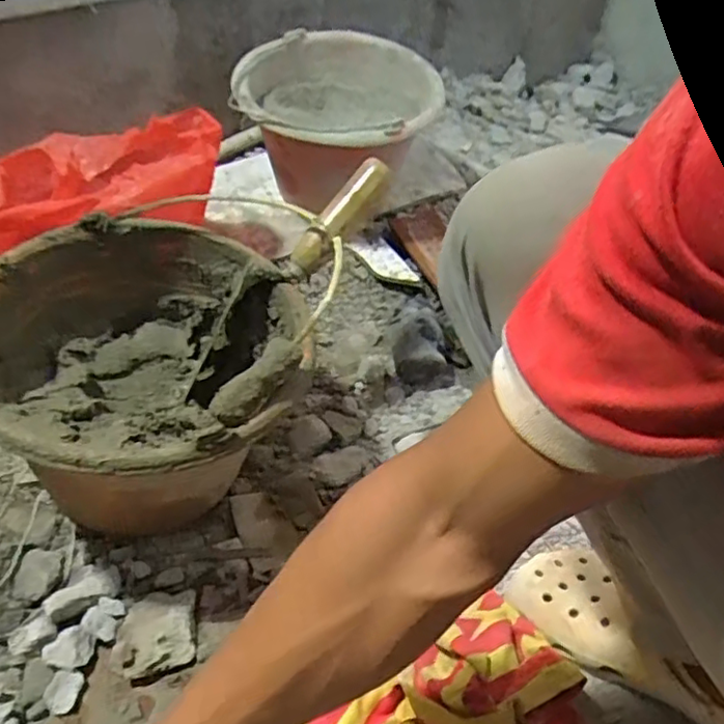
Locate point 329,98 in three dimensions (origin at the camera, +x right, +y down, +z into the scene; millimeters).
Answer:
(-45, -365, 931)

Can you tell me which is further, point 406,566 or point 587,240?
point 406,566

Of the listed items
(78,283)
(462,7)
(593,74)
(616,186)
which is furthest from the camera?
(593,74)

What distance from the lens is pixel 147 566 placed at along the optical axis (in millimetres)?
611

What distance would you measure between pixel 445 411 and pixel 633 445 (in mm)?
501

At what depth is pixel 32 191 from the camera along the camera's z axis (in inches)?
28.03

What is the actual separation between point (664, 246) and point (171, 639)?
0.48 metres

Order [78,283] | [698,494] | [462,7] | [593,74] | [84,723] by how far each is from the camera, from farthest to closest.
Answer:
[593,74] > [462,7] > [78,283] > [84,723] > [698,494]

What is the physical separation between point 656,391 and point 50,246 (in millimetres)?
521

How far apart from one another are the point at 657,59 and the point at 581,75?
0.17m

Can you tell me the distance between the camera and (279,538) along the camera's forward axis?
0.65 m

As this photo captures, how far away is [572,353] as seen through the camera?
0.27 metres

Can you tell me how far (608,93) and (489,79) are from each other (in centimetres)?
28.3

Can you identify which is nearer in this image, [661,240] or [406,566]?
[661,240]

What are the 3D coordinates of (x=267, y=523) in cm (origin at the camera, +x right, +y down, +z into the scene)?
(-9.3, 15.7, 65.6)

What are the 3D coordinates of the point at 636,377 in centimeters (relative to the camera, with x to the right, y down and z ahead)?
(10.6, 0.6, 25.9)

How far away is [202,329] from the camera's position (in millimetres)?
694

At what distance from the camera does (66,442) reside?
1.529 ft

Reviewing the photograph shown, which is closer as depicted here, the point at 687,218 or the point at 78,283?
the point at 687,218

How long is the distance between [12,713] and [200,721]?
25.5 cm

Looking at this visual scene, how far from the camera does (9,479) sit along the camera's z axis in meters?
0.65

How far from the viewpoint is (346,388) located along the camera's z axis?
0.78m

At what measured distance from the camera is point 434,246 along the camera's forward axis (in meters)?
0.90
